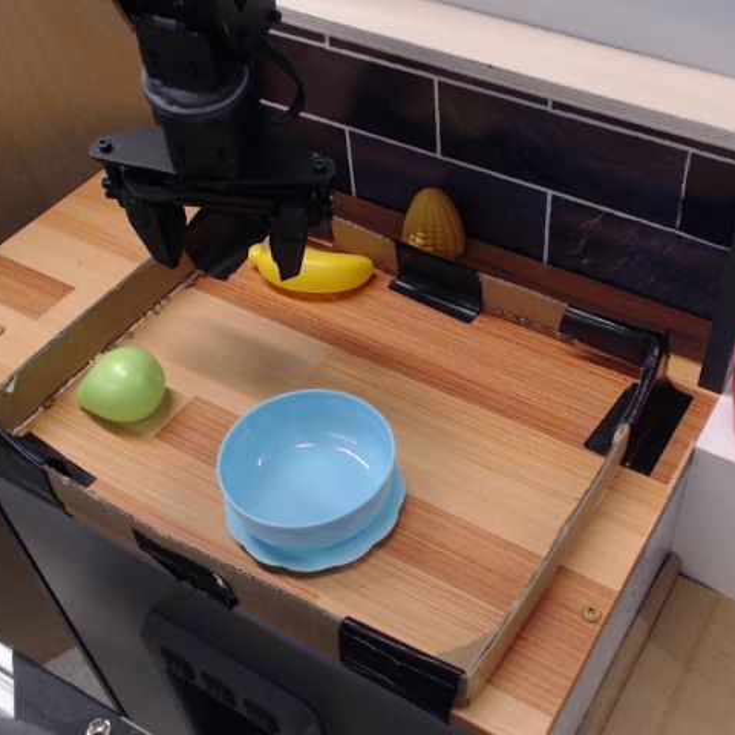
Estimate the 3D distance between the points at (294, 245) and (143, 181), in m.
0.070
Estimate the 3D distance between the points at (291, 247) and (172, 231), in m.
0.060
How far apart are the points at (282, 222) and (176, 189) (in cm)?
4.9
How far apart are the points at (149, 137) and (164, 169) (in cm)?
2.0
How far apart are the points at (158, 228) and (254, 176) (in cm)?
5.7
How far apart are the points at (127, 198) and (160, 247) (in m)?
0.033
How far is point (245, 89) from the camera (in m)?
0.358
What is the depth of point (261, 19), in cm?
34.8
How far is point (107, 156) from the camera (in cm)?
39.1
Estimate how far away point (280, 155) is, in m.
0.398
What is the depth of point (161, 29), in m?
0.327
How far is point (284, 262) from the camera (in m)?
0.434
